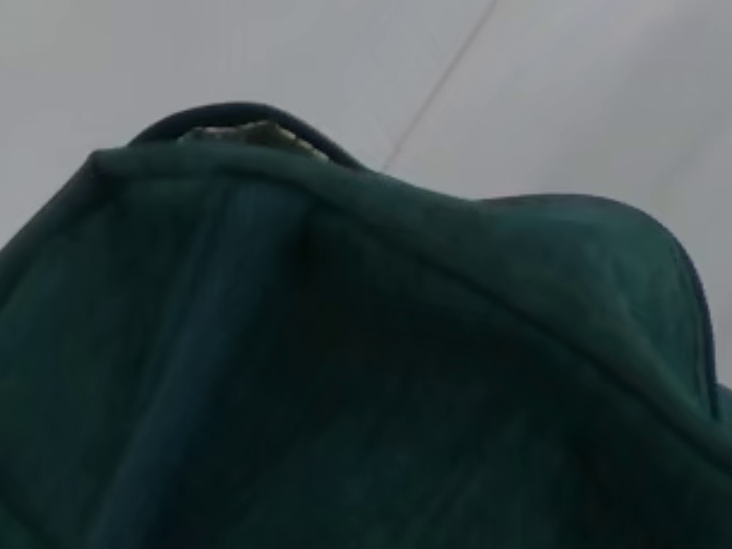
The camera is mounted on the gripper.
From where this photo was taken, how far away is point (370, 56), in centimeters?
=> Approximately 64.3 cm.
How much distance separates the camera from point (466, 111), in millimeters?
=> Approximately 736 mm.
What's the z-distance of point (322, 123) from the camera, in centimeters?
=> Approximately 64.7 cm.
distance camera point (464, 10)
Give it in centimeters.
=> Approximately 67.9 cm.
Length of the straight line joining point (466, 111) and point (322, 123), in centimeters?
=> Approximately 11.4 cm.
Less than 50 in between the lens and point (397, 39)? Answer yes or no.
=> Yes.
